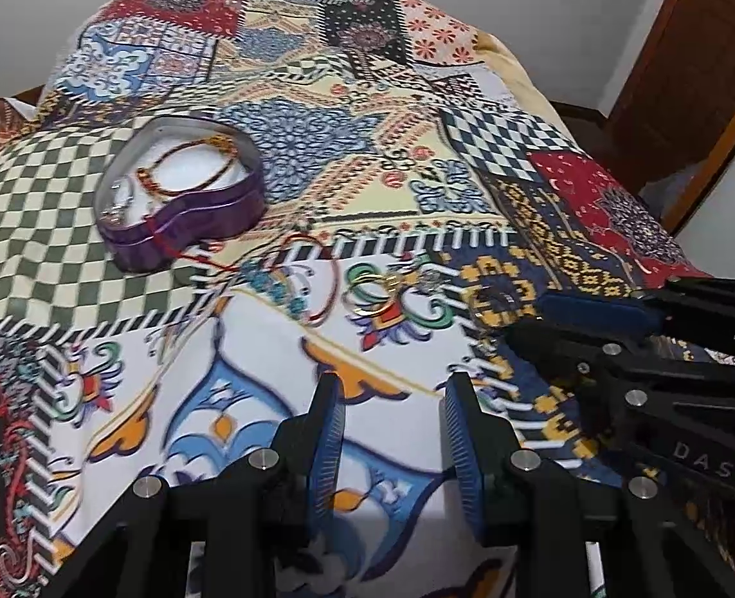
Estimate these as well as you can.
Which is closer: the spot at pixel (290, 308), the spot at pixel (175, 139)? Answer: The spot at pixel (290, 308)
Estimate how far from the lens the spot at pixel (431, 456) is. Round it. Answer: 5 inches
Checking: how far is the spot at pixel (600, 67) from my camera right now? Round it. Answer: 61 inches
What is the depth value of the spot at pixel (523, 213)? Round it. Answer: 10 inches
